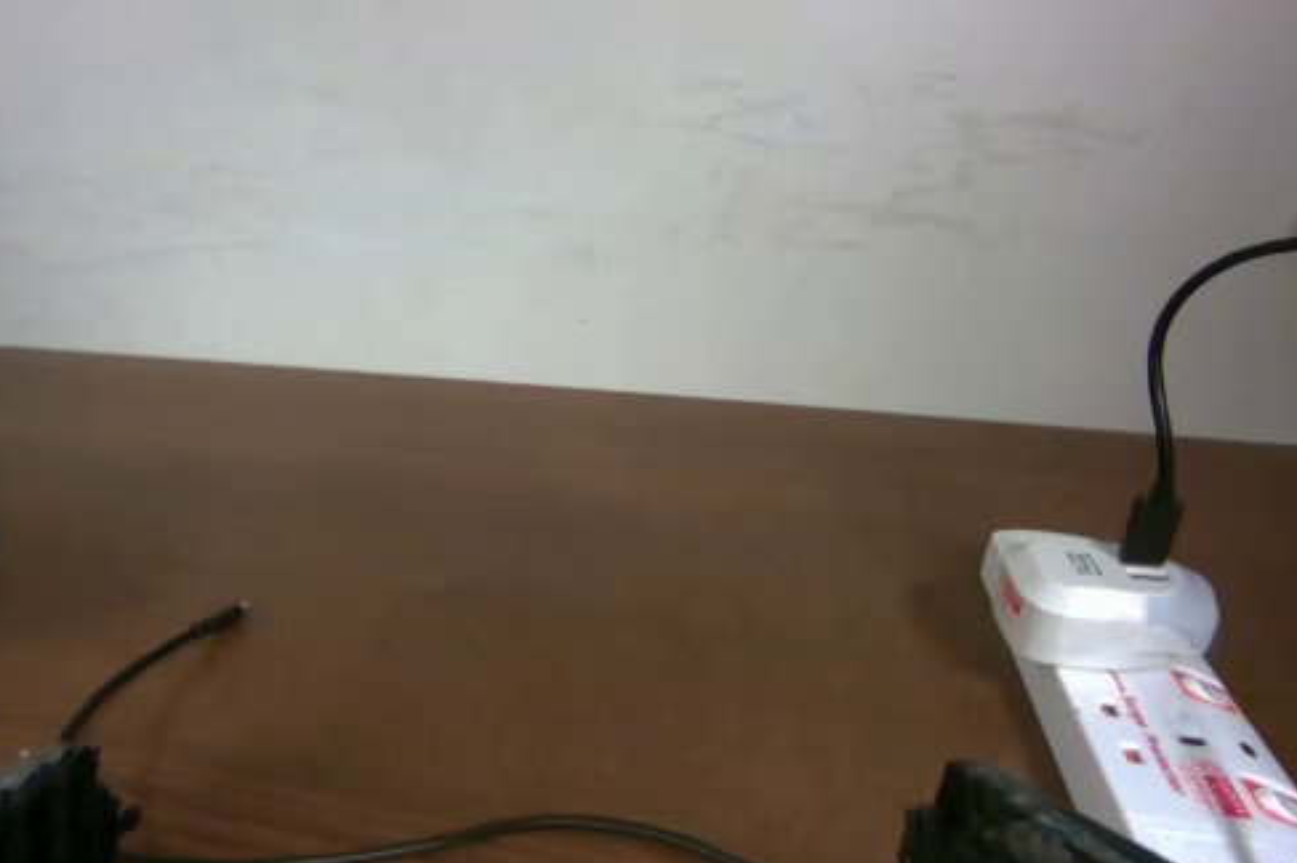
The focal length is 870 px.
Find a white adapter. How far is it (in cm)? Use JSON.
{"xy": [1173, 771], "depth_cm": 28.2}
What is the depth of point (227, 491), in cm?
50.5
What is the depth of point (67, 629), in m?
0.39
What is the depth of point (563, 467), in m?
0.53
